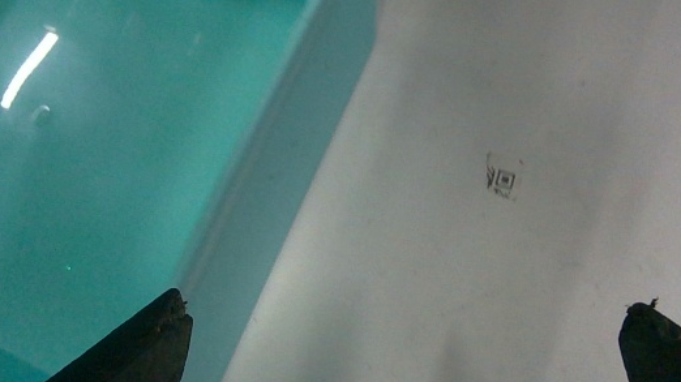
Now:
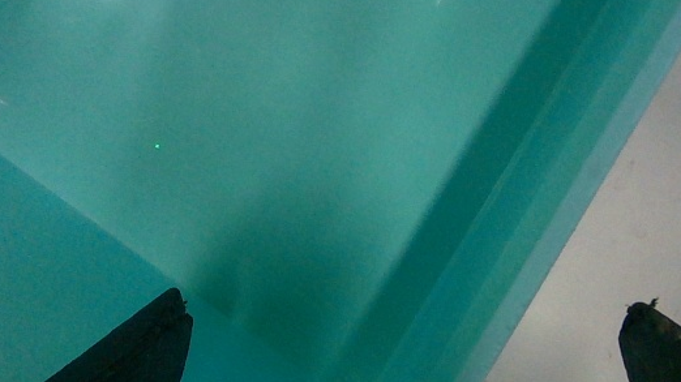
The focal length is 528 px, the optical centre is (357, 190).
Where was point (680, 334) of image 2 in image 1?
on the gripper
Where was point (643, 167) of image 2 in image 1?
[377, 224]
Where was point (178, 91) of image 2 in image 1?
[35, 216]
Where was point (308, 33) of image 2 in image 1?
[133, 159]
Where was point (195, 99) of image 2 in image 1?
[49, 220]
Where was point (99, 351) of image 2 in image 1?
on the gripper
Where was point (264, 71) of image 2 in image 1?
[101, 191]
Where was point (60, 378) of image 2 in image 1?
on the gripper
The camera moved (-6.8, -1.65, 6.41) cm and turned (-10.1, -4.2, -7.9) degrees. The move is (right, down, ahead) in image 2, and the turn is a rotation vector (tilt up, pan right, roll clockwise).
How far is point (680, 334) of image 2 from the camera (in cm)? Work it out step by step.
Same point in image 1: it moves with the camera, so can't triangulate
Depth ≈ 8.7 cm
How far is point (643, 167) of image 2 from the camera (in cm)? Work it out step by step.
Same point in image 1: (377, 224)
Lens distortion: small
Without the rotation = (377, 224) rotated by (10.1, 4.2, 7.9) degrees = (418, 136)
Disparity in x = 418 - 643 = -225 px
Pixels from centre = 418 - 357 = 61 px
Depth = (focal length * move right - pixels from centre * move ahead) / disparity = (528 * (-6.8) - 61 * 6.41) / (-225) = (-3590.4 - 391.01) / (-225) = -3981.41 / (-225) = 17.7 cm
